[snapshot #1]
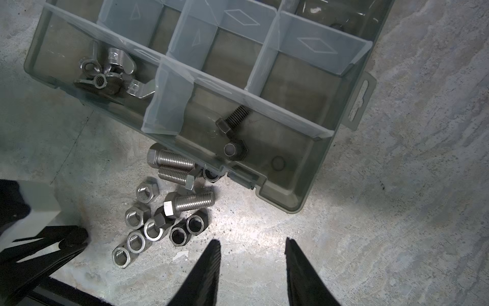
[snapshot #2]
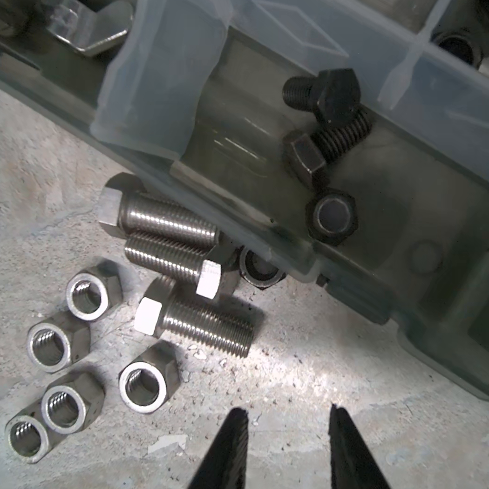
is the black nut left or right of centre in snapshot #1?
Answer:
left
